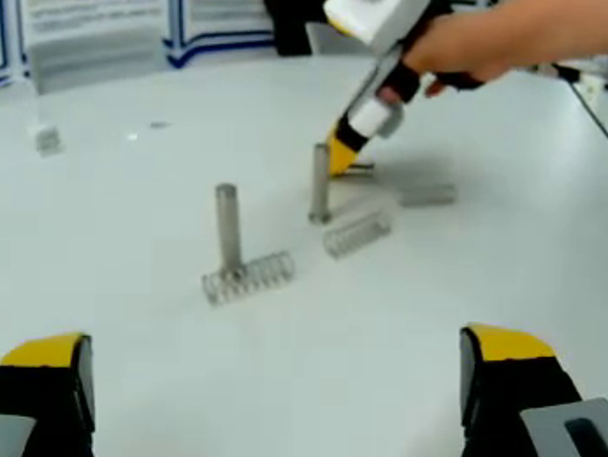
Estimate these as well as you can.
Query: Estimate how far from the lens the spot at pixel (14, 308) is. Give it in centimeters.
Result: 17 cm
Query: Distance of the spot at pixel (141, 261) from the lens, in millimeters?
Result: 223 mm
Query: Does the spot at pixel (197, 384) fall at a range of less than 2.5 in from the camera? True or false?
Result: false
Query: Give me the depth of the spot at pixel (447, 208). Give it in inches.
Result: 12 in
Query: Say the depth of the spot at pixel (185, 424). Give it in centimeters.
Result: 13 cm
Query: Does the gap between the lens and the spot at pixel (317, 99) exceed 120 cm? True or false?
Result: false
